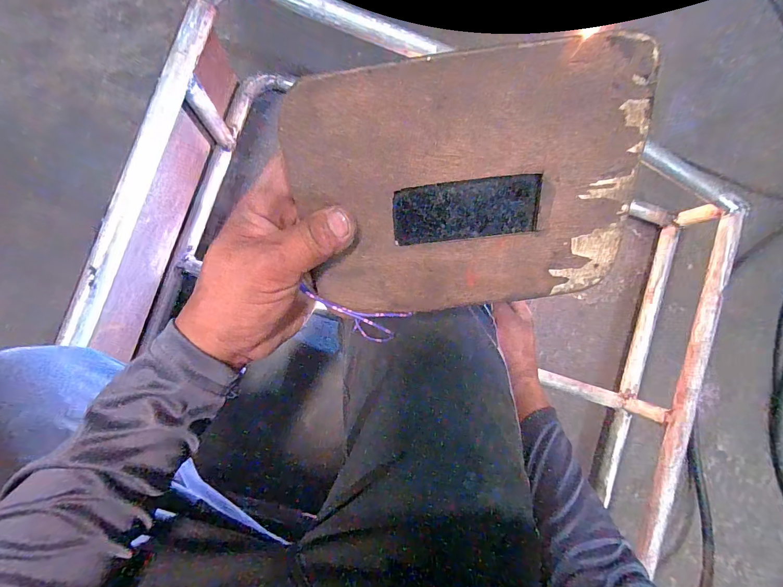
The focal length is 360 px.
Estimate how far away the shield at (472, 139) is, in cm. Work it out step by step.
Opposite edges: (277, 140), (655, 89)
Actual size ≈ 24.0 cm
Apparent size = √((655 − 277)² + (140 − 89)²) = 381 px
Distance = focal length × actual size ÷ apparent size = 360 × 24.0 ÷ 381 = 22.7 cm
